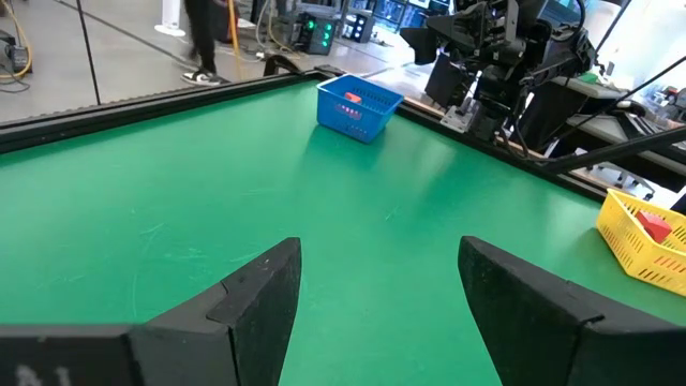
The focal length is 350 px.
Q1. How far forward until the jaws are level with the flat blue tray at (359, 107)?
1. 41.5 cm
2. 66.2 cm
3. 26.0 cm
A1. 1

